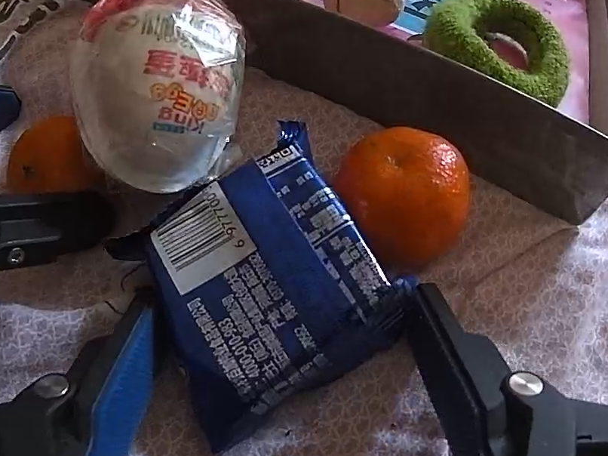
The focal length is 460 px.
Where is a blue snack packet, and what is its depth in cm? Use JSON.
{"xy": [276, 297], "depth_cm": 10.4}
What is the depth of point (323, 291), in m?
0.102
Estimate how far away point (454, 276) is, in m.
0.127
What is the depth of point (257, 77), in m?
0.173
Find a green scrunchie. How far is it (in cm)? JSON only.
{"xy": [456, 25], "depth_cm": 15.4}
